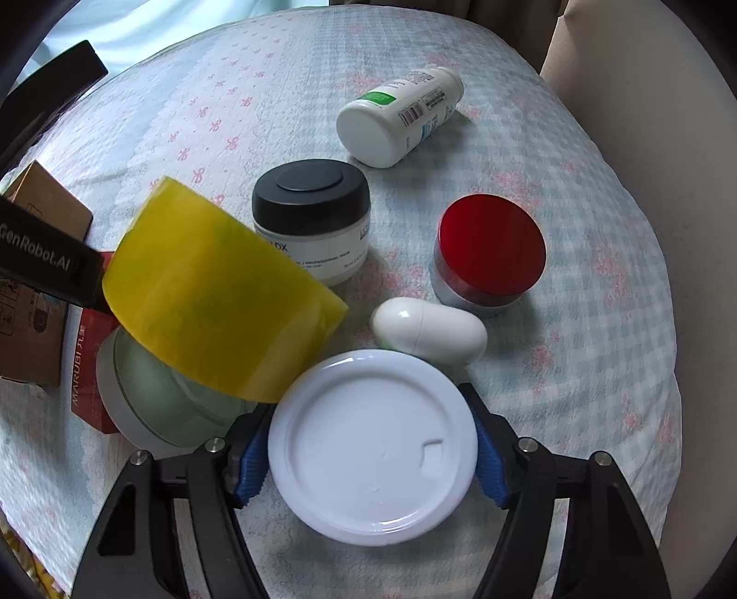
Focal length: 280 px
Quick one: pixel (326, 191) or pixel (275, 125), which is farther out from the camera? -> Pixel (275, 125).
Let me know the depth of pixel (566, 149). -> 0.185 metres.
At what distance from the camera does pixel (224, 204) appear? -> 0.159 metres.
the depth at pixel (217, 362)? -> 0.066 metres.
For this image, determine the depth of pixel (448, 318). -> 0.103 metres.
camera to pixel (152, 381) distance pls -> 0.077 metres.
